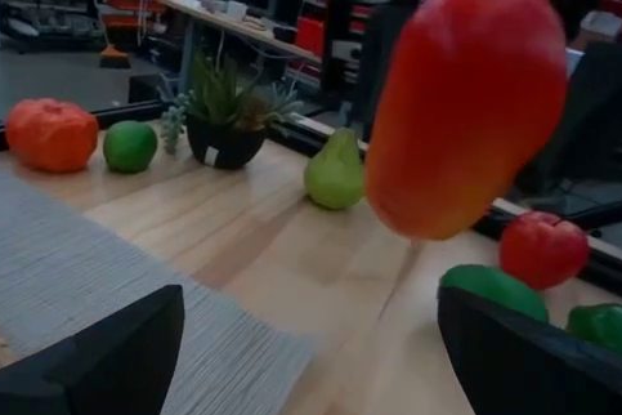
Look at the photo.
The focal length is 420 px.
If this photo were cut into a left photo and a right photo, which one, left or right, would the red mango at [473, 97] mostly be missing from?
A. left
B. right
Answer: A
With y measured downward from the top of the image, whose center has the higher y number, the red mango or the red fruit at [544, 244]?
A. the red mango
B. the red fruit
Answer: B
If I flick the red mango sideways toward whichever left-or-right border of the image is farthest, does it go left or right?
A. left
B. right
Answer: A
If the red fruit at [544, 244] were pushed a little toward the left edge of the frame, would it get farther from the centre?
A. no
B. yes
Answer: A
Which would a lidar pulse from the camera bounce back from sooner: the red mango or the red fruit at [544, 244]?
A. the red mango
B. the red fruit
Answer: A
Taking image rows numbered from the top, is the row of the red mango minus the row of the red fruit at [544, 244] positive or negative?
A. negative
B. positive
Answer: A
